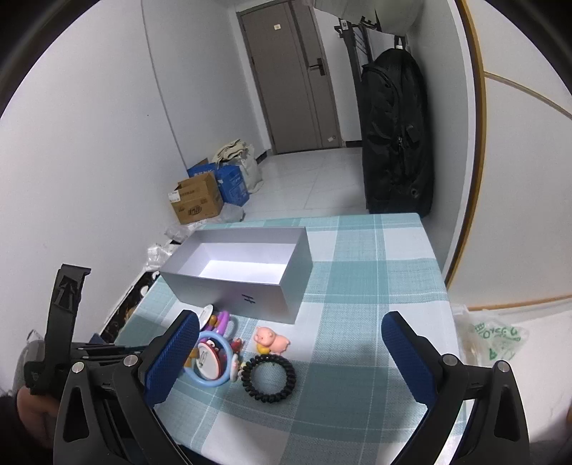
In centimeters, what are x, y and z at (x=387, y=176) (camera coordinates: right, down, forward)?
(21.7, -16.1, 44.6)

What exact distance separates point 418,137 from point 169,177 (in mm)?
1317

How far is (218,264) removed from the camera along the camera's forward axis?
0.343 meters

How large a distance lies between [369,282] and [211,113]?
6.067 ft

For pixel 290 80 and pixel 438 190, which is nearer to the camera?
pixel 438 190

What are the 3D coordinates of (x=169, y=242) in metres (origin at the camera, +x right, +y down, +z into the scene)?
(-0.724, -0.034, 1.174)

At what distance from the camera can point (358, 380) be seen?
16.4 cm

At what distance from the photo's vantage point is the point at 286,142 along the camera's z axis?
2409 mm

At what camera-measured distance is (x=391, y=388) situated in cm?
14.7

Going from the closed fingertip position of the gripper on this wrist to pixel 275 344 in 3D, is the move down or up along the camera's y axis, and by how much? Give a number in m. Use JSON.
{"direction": "down", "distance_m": 0.057}

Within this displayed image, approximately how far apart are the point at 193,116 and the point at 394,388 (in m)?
1.777

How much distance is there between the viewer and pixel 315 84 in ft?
6.118

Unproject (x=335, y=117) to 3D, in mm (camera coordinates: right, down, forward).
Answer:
(480, -1428, 2071)

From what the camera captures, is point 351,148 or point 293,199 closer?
point 293,199

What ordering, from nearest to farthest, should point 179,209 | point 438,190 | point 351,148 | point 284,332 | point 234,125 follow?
1. point 284,332
2. point 438,190
3. point 179,209
4. point 234,125
5. point 351,148

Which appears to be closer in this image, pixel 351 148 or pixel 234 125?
pixel 234 125

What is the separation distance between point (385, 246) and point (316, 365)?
0.629 ft

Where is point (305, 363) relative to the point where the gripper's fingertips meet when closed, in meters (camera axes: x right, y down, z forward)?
(0.013, 0.072, 0.060)

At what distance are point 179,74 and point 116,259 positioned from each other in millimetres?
1308

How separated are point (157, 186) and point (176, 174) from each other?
185 mm

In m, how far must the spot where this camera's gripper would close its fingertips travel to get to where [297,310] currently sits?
0.114

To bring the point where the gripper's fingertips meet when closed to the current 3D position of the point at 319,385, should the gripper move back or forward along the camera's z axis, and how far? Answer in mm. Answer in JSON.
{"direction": "forward", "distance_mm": 39}

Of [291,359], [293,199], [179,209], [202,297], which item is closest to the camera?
[291,359]

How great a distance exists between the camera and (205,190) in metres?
1.109

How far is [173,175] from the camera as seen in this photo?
47.06 inches

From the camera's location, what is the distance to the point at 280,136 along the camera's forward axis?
2.381 m

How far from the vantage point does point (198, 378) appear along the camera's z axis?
0.616 ft
